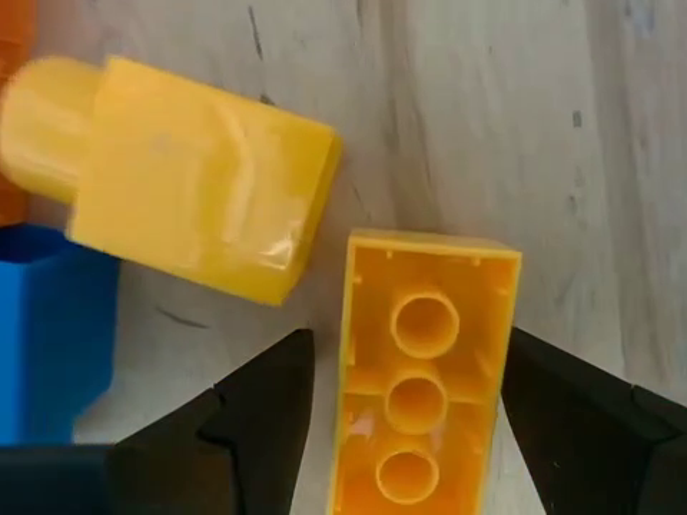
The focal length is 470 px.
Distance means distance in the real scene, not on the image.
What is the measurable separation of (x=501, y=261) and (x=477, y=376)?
24 millimetres

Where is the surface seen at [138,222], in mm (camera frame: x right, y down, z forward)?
(-33, -6, 76)

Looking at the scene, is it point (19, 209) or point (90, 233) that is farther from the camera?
point (19, 209)

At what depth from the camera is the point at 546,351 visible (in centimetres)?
8.8

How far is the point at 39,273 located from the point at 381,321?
0.062 m

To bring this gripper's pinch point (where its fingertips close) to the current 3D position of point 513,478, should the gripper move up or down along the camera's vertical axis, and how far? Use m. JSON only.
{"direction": "down", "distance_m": 0.036}

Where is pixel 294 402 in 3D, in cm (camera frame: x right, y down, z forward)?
(-0.9, 2.7, 8.6)

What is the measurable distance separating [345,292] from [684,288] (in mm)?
82

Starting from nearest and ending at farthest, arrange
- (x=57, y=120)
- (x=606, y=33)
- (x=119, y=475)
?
(x=119, y=475), (x=57, y=120), (x=606, y=33)

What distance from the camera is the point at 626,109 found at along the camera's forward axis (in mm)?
98

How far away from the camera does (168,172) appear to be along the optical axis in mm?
75

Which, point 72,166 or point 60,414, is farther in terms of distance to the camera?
point 60,414

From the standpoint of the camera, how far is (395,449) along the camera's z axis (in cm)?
9.1

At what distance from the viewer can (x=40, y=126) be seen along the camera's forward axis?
0.245ft

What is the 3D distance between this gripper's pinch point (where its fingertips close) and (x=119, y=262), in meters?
0.069

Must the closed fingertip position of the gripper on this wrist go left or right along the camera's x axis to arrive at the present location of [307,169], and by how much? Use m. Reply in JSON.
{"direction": "left", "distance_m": 0.020}

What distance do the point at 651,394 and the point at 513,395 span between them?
0.029 m

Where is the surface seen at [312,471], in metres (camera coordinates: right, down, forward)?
(-0.008, 0.055, 0.118)

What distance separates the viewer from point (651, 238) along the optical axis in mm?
103

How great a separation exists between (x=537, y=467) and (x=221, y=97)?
0.086 metres

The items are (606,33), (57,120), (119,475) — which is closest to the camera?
(119,475)

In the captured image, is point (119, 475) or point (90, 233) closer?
point (119, 475)

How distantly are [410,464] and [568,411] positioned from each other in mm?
36

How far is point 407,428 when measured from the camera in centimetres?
8.9

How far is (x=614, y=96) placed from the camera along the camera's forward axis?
98mm

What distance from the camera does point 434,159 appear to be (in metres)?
0.102

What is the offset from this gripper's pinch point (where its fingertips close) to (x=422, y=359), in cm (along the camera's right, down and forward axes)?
(0.2, 0.0, -1.8)
